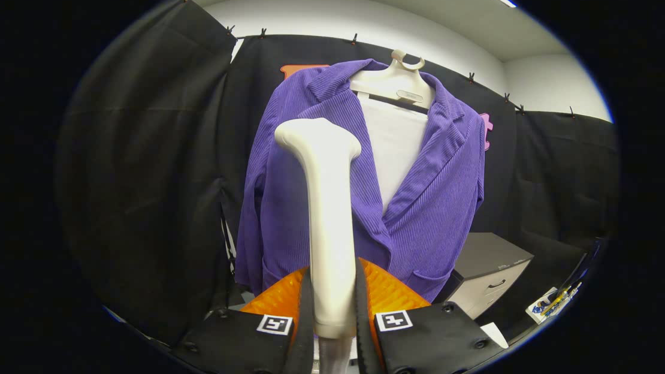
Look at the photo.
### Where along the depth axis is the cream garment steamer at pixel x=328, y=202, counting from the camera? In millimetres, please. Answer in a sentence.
The cream garment steamer at pixel x=328, y=202 sits 129 mm from the camera.

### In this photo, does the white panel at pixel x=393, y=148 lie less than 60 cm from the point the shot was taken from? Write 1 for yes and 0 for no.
1

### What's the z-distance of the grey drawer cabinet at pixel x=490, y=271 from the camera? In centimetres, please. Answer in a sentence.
Measured from the camera, the grey drawer cabinet at pixel x=490, y=271 is 36.6 cm away.

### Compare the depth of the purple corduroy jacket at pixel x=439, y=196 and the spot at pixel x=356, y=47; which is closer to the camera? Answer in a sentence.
Between the purple corduroy jacket at pixel x=439, y=196 and the spot at pixel x=356, y=47, the one that comes first in depth is the purple corduroy jacket at pixel x=439, y=196.

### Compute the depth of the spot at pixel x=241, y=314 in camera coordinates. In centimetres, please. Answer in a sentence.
The camera is separated from the spot at pixel x=241, y=314 by 6.2 cm.

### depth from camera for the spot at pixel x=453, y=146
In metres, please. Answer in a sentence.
From where the picture was taken, the spot at pixel x=453, y=146 is about 0.294 m away.

